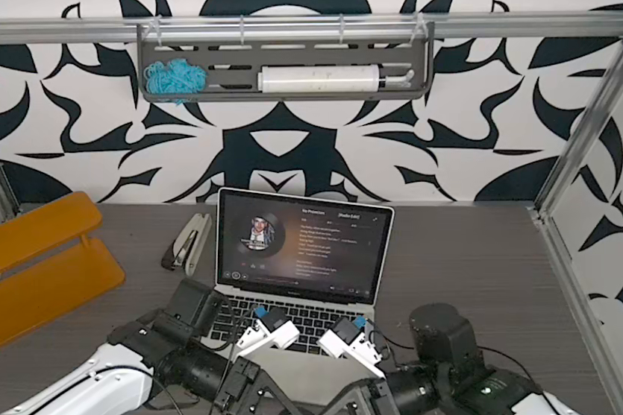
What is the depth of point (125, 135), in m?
1.13
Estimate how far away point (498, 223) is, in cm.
121.4
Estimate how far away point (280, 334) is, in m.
0.70
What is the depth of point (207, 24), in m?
0.95
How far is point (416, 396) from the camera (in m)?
0.66
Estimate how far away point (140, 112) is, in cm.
108.5
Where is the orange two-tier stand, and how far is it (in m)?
(13, 273), 1.091 m
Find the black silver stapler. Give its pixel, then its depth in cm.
(187, 251), 110.3 cm
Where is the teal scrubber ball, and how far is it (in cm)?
(179, 78), 92.0 cm
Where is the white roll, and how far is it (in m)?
(321, 78), 0.908 m
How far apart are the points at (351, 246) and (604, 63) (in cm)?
56.1
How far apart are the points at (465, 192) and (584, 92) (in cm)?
29.1
